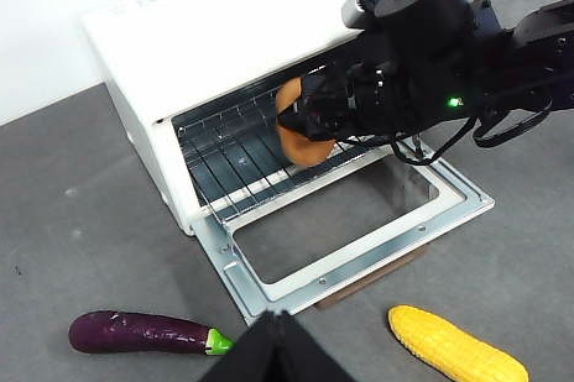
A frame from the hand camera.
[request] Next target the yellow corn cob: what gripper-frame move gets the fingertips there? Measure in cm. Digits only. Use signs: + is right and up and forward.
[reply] +18.4, -22.7, +30.1
